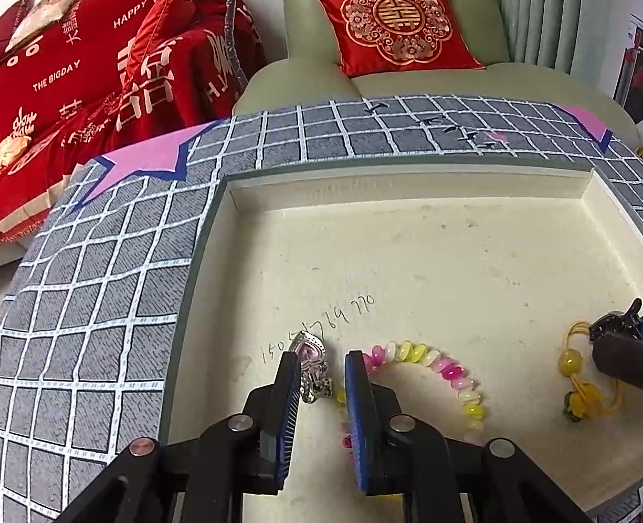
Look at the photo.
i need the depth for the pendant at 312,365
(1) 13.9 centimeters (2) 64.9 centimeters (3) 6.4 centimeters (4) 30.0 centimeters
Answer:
(1)
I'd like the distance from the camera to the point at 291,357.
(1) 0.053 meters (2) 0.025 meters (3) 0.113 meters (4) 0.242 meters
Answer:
(3)
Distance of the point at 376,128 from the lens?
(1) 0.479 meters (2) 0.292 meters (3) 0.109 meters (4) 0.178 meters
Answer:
(2)
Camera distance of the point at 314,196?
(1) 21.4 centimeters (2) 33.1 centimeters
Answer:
(1)
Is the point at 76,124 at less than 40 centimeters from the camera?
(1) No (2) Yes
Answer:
(1)
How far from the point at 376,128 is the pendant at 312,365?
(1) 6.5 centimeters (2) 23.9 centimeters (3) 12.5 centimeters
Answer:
(2)
